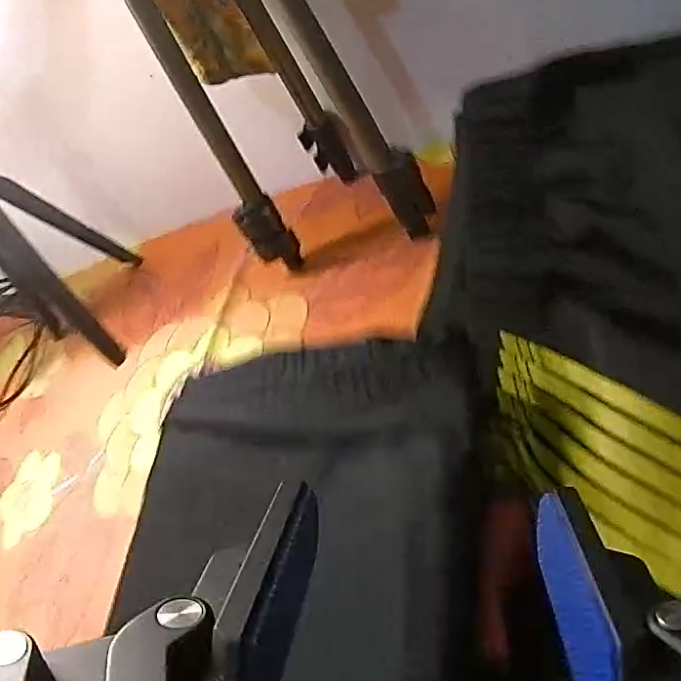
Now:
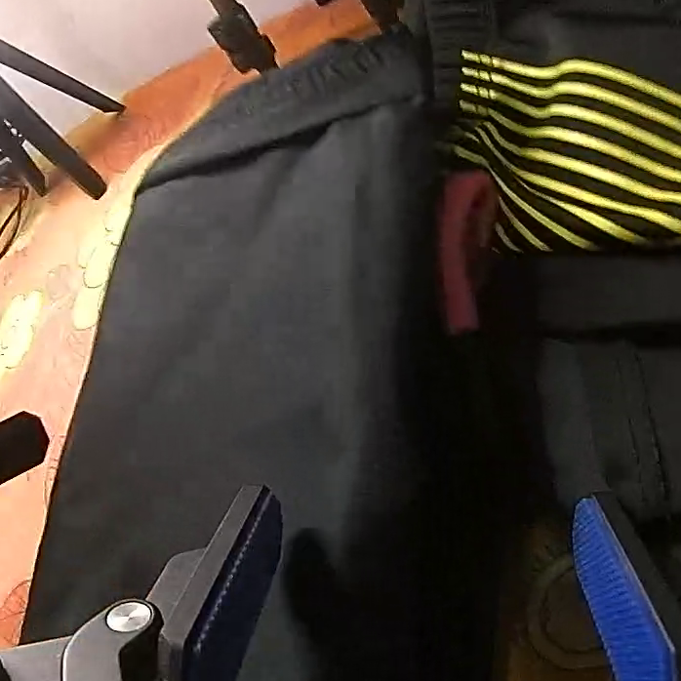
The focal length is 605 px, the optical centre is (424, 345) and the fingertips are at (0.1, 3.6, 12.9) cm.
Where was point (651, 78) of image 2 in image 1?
out of view
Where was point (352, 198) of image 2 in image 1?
[395, 531]
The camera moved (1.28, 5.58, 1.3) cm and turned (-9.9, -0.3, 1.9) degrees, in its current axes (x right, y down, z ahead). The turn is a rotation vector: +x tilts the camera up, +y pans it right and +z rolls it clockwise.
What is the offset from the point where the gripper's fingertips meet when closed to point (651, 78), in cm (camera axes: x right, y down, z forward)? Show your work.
Match in image 1: out of view, so can't triangulate
Depth by eye: about 12.8 cm
Right of the camera: about 5.5 cm
Down from the camera: about -6.4 cm
From the fingertips = (right, down, depth) - fingertips = (5.5, -6.4, 12.8) - (0.1, 3.6, 12.9) = (5.4, -10.0, -0.1) cm
Would closing now pinch that exact spot? no
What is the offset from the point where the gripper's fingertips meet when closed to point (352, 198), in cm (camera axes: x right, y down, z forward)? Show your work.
Match in image 1: (395, 531)
Lens distortion: small
Without the rotation = (395, 531) rotated by (9.9, 0.3, -1.9) degrees = (403, 422)
Shift in y = 422 - 198 = 224 px
Pixels from centre = 422 - 345 = 77 px
Depth = (focal length * move down - pixels from centre * move ahead) / shift = (605 * 5.58 - 77 * 1.3) / 224 = (3375.9 - 100.1) / 224 = 3275.8 / 224 = 14.6 cm
Right of the camera = (x - centre x) * depth / focal length = (352 - 424) * 14.6 / 605 = -1.7 cm
Down from the camera = (y - centre y) * depth / focal length = (198 - 345) * 14.6 / 605 = -3.5 cm
From the fingertips = (right, down, depth) - fingertips = (-1.7, -3.5, 14.6) - (0.1, 3.6, 12.9) = (-1.8, -7.1, 1.7) cm
Would closing now pinch that exact spot? no
